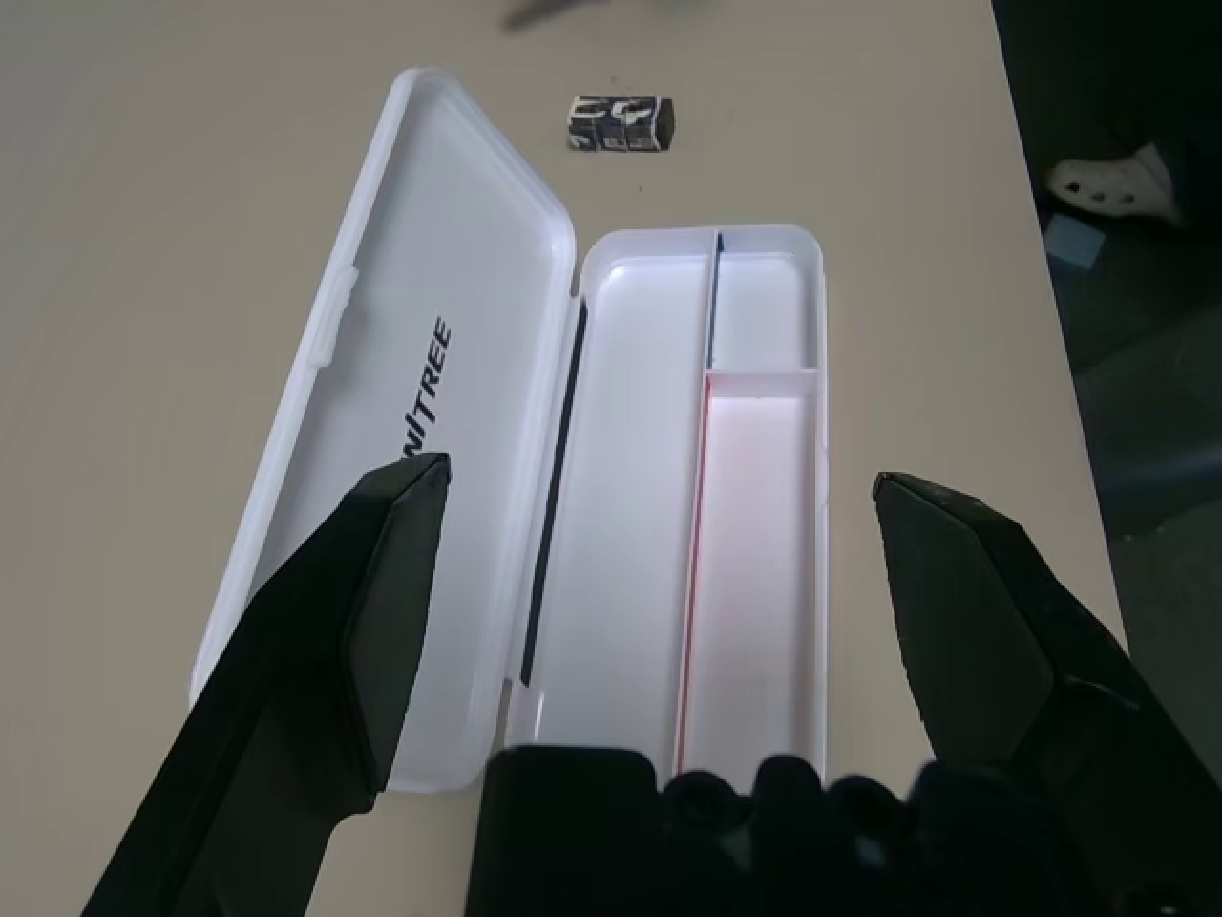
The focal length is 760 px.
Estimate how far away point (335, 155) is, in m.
0.362
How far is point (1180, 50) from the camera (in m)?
1.164
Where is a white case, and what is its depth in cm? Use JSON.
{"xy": [655, 597], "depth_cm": 23.0}
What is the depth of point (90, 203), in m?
0.385
